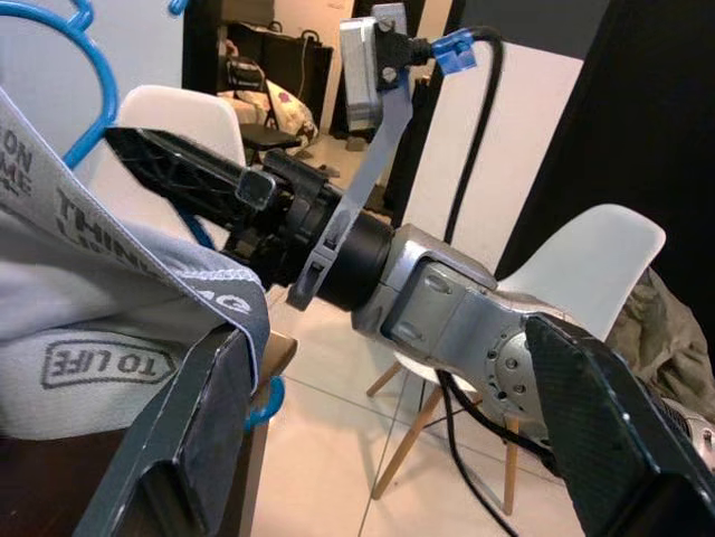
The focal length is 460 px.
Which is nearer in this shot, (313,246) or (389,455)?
(313,246)

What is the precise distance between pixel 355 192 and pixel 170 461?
0.463 feet

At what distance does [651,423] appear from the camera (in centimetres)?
7.2

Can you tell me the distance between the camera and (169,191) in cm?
18.0

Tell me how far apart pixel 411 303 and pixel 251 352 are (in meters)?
0.108

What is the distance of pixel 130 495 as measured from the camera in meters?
0.063

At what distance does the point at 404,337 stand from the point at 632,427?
13.4cm

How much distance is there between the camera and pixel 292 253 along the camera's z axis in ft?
0.616

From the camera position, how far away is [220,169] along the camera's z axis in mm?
177

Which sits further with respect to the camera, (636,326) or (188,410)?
(636,326)

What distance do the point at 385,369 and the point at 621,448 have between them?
113.4 centimetres

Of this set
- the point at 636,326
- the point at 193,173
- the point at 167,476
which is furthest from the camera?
the point at 636,326

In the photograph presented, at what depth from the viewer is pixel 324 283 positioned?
0.647 ft

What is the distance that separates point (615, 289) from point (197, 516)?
38.73 inches

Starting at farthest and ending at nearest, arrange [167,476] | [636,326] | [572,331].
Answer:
[636,326] → [572,331] → [167,476]

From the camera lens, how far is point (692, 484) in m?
0.063

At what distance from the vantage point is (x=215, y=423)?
0.260ft

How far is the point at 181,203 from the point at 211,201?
0.044ft

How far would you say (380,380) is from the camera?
1.126m

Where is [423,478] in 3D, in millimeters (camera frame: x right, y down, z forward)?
(141, 468, 1006)

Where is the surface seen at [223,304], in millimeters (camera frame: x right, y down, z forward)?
(-31, 8, 103)

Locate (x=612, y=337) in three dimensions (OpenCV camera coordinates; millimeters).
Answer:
(549, 149, 979)

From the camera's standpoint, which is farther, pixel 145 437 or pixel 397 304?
pixel 397 304
